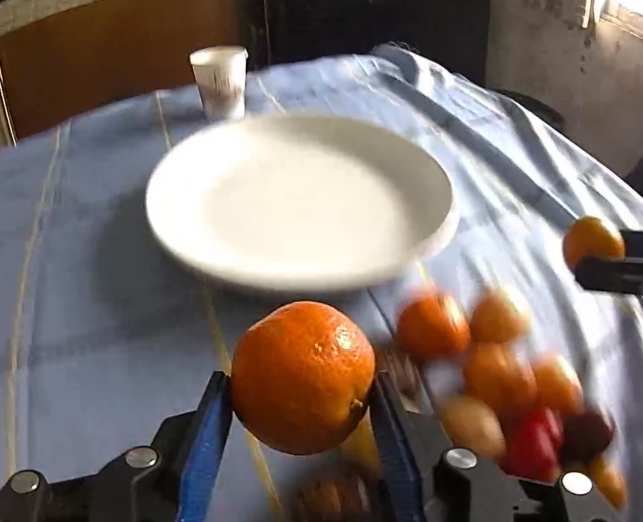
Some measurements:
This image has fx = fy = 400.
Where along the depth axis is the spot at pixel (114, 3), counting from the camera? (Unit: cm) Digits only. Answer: 90.4
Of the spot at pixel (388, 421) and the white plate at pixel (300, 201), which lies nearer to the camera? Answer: spot at pixel (388, 421)
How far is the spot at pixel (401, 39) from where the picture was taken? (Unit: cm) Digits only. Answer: 130.3
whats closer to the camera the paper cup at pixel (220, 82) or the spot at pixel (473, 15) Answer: paper cup at pixel (220, 82)
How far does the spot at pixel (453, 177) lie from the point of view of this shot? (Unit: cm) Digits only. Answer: 39.8
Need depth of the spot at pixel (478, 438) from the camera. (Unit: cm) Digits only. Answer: 17.0
